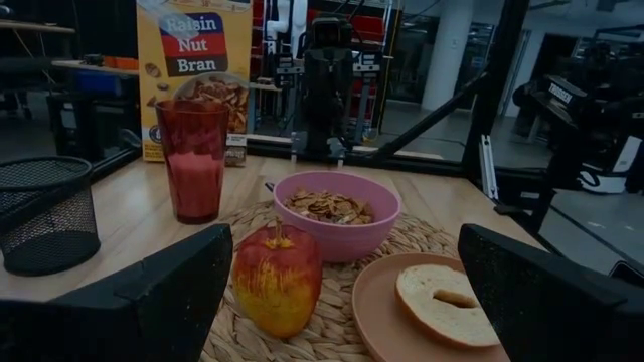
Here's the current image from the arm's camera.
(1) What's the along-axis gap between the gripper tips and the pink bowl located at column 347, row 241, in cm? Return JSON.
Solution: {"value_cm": 19.6}
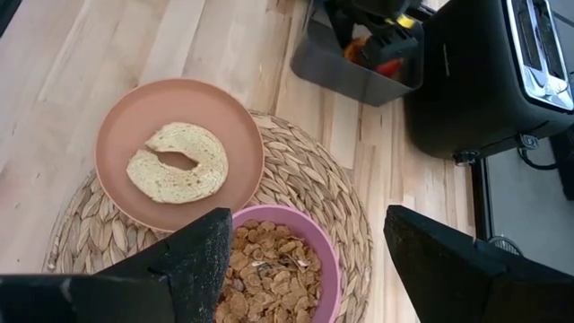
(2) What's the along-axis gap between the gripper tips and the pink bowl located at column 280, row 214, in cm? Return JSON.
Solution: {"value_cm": 18.1}
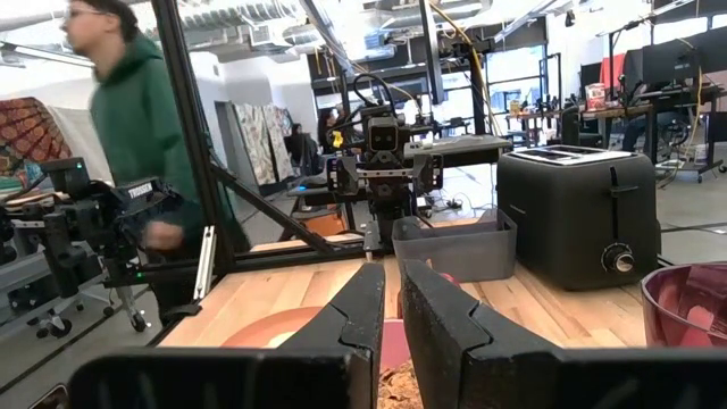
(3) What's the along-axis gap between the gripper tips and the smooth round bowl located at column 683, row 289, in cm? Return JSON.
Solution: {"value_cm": 18.4}
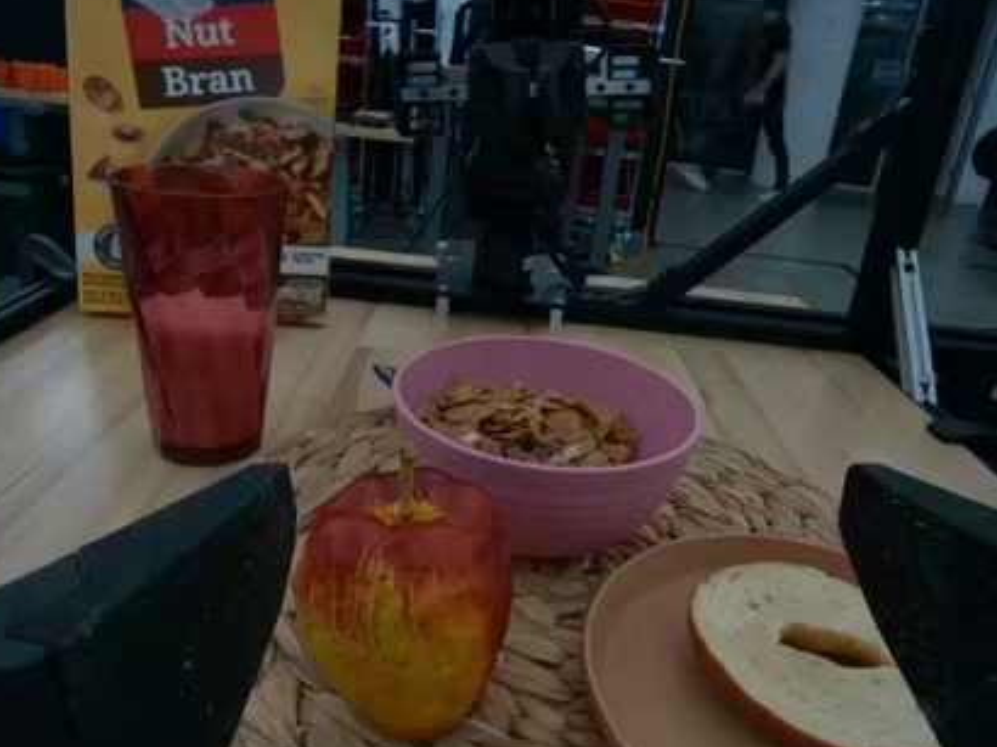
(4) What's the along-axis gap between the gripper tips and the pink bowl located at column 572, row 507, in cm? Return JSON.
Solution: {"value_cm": 19.6}
